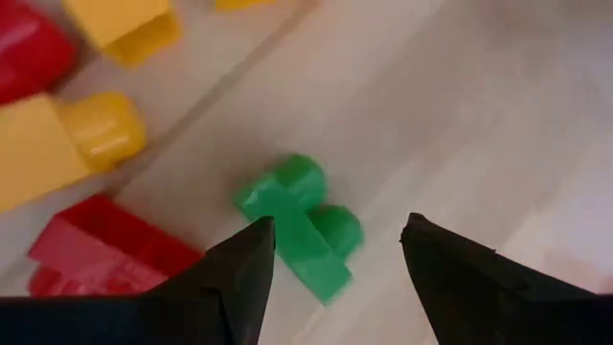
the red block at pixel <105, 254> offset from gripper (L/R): 85 millimeters to the left
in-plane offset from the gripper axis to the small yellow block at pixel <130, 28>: 74 millimeters to the left, 66 millimeters up
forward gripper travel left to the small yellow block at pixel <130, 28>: 26 millimeters
